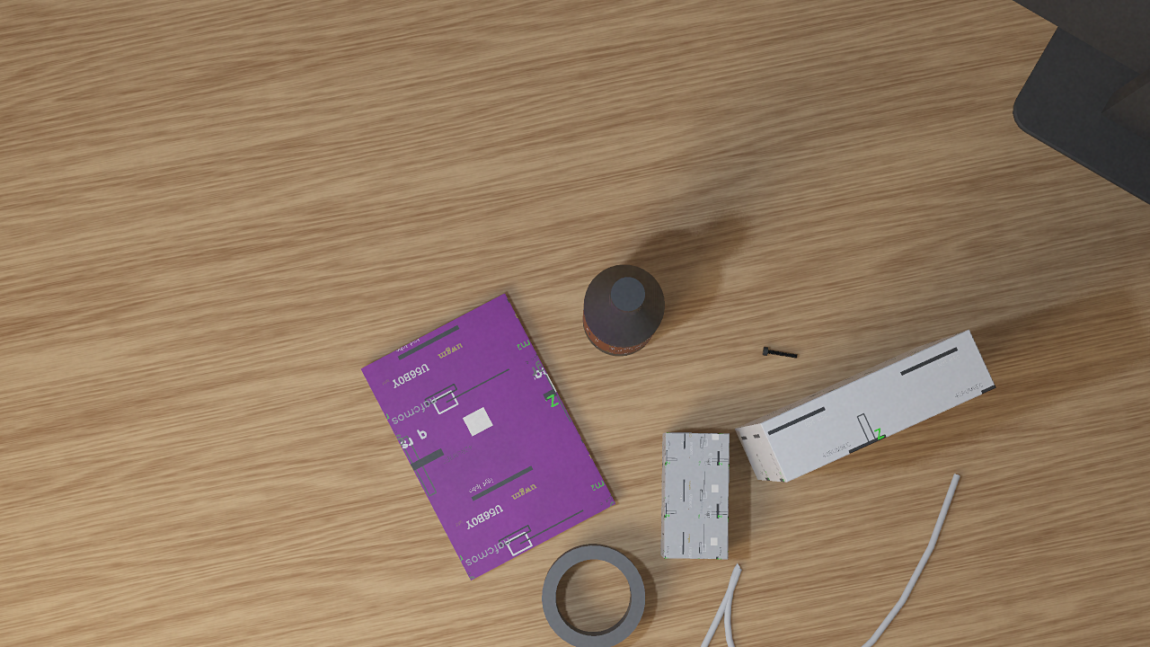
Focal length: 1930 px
Query: Find the distance between the box near (865, 408) and the camera.
Result: 1.72 meters.
Query: Okay, the bottle near (623, 309) versus the book near (488, 437): which one's closer to the camera?
Result: The bottle.
Query: How far does point (1138, 157) lie from the point of view of this shot?
Result: 2.00 meters.
Query: What distance is point (1009, 369) from the camera at?
Result: 1.99 meters.
Query: Estimate the distance between the camera and point (756, 452).
Result: 1.86 meters.
Query: Find the distance between the book near (488, 437) and point (1138, 157).
Result: 0.73 meters.
